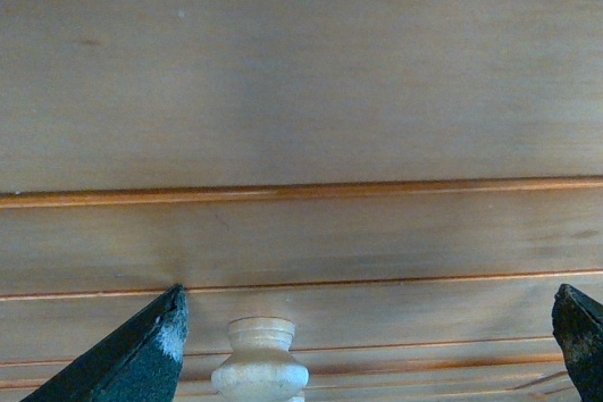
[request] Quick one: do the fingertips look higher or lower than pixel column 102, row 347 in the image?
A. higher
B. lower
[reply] A
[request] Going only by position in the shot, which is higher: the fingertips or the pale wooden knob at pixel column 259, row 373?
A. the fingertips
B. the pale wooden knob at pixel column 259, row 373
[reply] A
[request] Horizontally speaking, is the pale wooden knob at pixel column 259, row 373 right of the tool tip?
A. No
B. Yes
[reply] A
